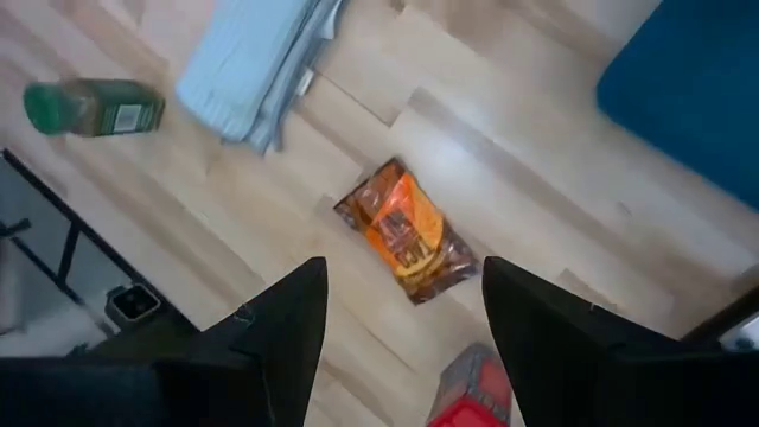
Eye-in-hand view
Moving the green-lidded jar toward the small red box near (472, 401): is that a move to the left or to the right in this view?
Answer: Right.
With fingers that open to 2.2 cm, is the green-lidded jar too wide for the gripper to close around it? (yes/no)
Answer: Yes.
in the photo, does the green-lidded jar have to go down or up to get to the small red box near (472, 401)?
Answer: Down.
